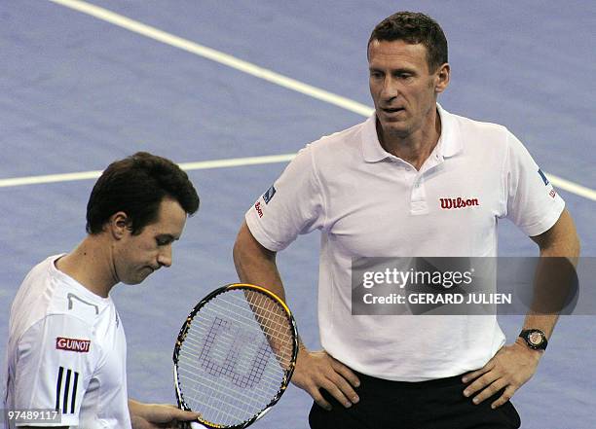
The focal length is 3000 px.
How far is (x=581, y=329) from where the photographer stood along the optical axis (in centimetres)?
1950

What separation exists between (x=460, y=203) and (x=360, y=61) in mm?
14101

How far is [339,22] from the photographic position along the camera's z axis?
28.2 m

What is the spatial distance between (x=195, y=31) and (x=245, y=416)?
15170 millimetres

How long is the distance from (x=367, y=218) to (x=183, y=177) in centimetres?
177

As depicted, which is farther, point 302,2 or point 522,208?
point 302,2

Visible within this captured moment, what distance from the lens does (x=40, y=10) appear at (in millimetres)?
28234

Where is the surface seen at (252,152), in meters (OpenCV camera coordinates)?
(-0.35, -0.49, 23.45)

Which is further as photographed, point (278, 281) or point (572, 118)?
point (572, 118)

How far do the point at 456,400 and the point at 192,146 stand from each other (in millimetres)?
10921

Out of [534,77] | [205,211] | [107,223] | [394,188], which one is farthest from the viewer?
[534,77]

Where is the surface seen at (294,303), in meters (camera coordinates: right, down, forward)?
(-0.02, 0.59, 19.66)

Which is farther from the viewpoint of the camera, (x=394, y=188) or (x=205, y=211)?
(x=205, y=211)

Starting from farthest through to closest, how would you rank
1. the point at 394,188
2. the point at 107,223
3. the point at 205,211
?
1. the point at 205,211
2. the point at 394,188
3. the point at 107,223

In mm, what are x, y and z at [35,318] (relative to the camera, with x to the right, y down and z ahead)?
(-907, 360, 10367)

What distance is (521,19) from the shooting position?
28437 millimetres

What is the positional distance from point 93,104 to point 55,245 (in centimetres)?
435

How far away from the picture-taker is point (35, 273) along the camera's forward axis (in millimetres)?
10836

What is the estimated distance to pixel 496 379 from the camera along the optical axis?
12992 millimetres

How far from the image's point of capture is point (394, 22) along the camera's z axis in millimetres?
12781

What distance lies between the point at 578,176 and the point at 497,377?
1012 cm

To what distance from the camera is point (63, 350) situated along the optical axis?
33.7 feet

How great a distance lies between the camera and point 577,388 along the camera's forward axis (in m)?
18.1
